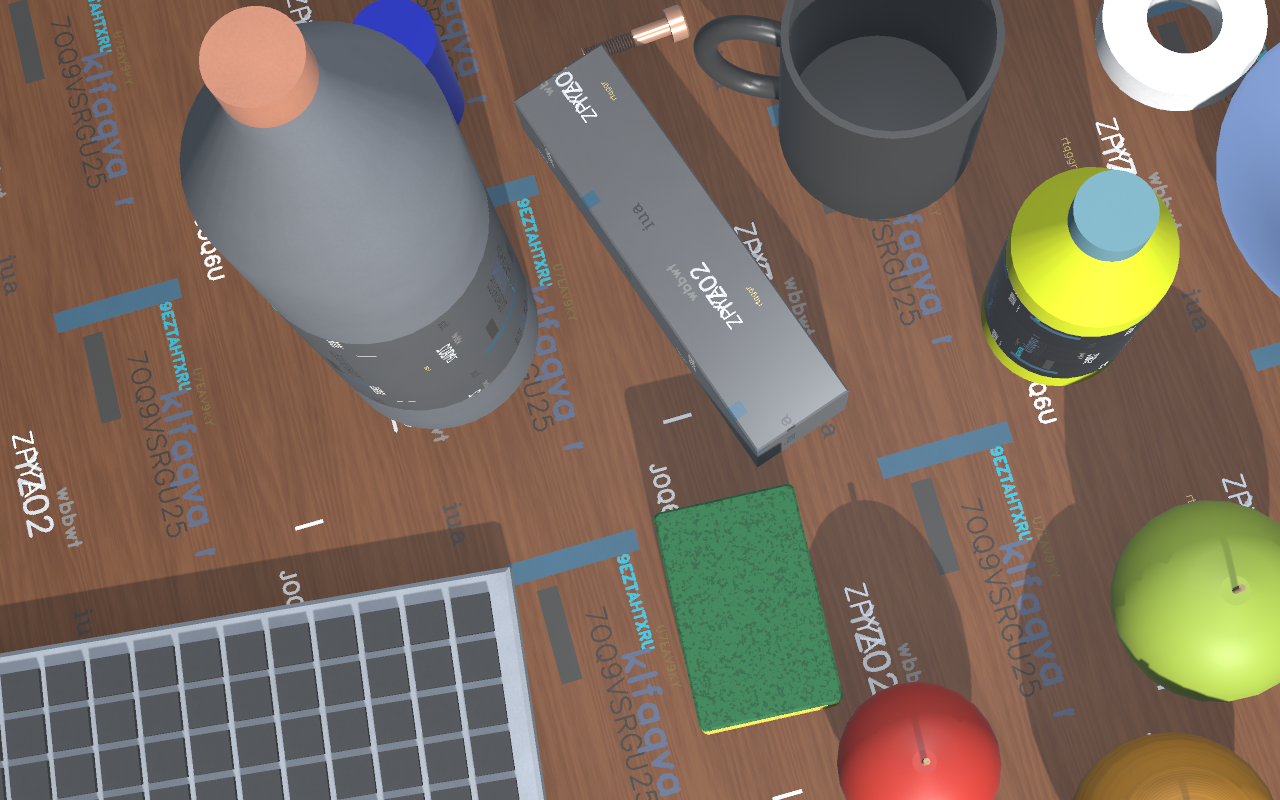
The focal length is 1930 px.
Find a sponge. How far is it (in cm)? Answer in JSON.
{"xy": [747, 609], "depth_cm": 76.7}
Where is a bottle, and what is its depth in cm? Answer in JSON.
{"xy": [1078, 274], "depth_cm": 69.9}
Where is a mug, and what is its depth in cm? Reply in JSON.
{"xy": [871, 88], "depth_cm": 84.2}
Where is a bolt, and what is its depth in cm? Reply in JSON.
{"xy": [649, 32], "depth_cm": 84.6}
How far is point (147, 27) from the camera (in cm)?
87.3
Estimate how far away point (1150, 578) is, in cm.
73.4
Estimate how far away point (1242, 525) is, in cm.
73.3
